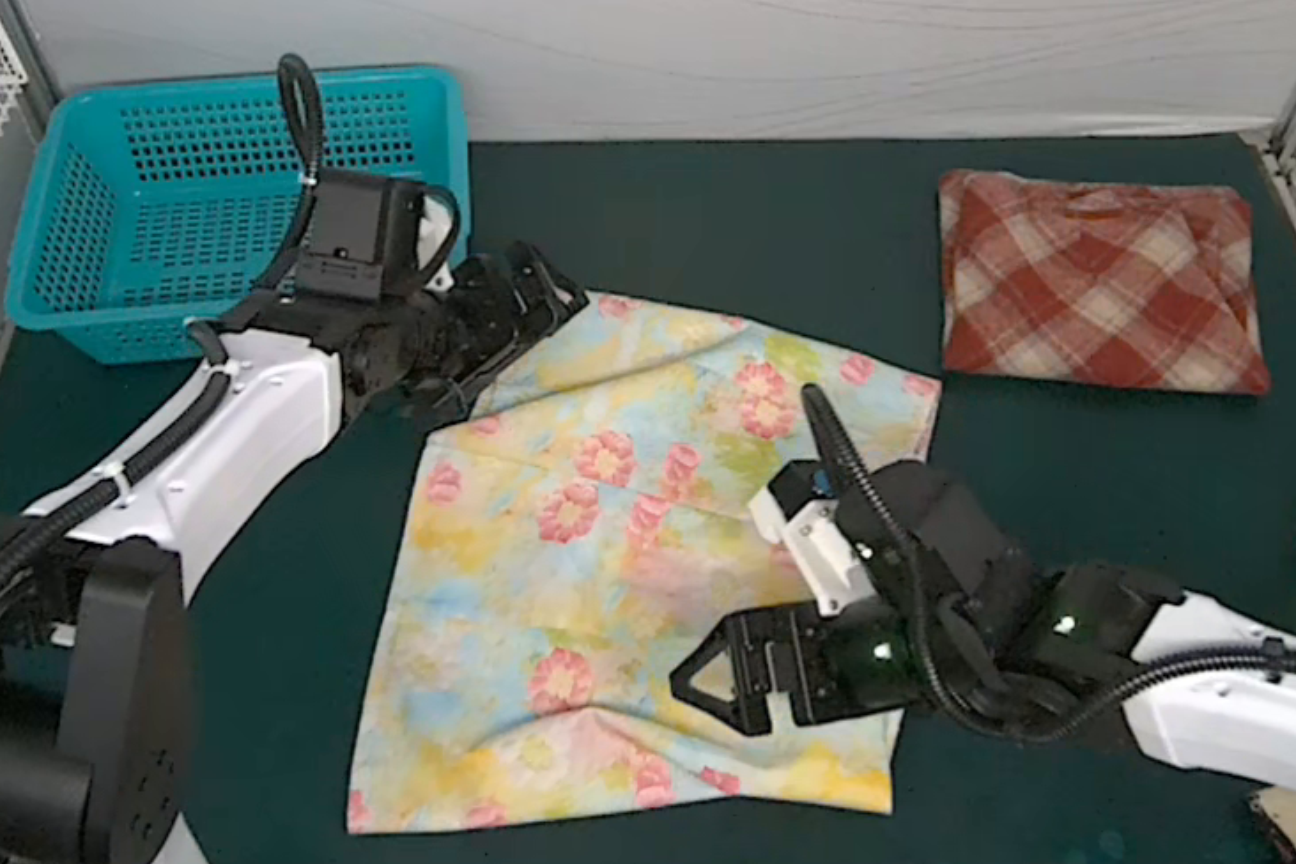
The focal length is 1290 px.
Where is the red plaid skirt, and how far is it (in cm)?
(1107, 280), 110.7 cm
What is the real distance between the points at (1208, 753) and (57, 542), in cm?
48.0
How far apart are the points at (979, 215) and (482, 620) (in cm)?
54.5
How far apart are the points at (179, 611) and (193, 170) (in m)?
0.779
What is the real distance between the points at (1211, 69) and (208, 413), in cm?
99.7
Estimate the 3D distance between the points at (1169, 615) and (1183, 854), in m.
0.348
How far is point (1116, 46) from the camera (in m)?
1.189
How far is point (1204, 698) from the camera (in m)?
0.549
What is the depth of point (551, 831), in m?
0.834
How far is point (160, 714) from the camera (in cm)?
47.5
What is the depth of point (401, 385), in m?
0.777
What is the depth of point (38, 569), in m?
0.496
